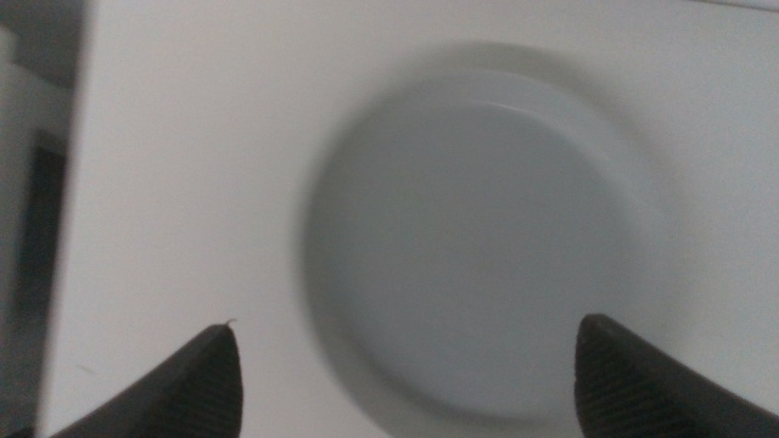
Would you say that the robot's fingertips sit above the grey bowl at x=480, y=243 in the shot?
No.
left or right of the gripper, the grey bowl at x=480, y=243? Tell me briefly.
My answer: right.
